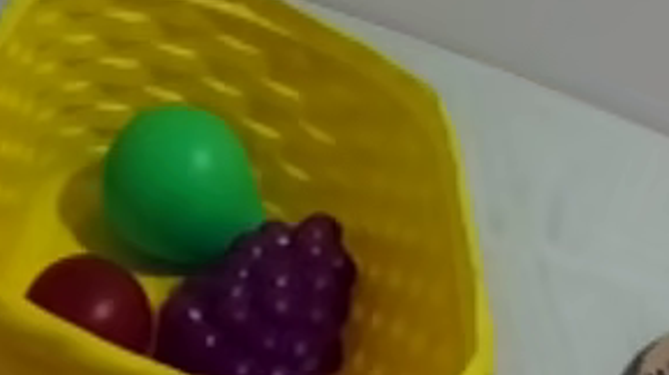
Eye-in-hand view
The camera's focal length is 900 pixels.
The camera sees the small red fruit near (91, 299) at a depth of 0.298 metres.
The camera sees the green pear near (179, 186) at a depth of 0.355 metres.
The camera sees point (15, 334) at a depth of 0.214 metres.
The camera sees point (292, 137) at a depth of 0.407 metres.
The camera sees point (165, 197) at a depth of 0.355 metres.
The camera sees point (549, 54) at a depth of 0.675 metres.
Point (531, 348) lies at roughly 0.432 metres from the camera.
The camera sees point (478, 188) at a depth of 0.531 metres.
